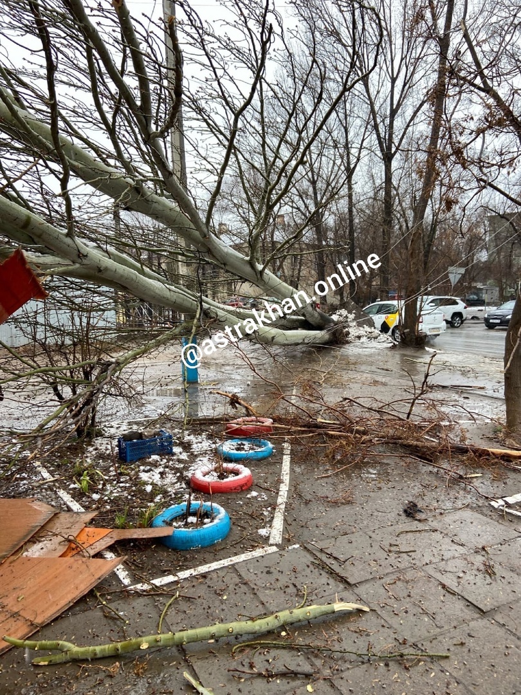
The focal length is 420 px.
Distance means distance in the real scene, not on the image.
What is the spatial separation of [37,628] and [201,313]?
4629mm

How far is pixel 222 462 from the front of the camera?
4.37 meters

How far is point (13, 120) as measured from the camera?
187 inches

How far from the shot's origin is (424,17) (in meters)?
4.89

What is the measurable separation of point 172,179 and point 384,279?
68.4ft

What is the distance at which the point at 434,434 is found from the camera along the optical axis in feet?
17.4

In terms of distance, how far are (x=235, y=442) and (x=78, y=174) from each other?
4.09 meters

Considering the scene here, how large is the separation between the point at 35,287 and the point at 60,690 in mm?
1903

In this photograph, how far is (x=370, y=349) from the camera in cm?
1512

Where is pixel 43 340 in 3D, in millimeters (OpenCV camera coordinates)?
(-2923, -91, 5684)

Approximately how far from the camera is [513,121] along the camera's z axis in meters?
4.64

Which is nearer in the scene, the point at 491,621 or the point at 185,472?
the point at 491,621

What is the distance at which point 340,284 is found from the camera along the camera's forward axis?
15.7 metres

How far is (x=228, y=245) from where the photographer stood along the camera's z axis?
7.64m

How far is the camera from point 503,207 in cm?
820

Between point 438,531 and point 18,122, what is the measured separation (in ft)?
17.7

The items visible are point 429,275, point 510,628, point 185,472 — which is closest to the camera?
point 510,628

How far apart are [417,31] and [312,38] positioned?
138 cm

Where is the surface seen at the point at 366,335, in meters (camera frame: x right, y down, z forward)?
(4.22, -0.47, 16.84)

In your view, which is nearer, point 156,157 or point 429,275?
point 156,157

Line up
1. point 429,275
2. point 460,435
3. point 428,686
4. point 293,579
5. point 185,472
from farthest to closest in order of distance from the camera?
point 429,275 → point 460,435 → point 185,472 → point 293,579 → point 428,686

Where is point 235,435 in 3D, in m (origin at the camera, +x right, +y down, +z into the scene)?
(-0.33, 1.17, 5.61)

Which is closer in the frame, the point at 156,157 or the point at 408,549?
the point at 408,549
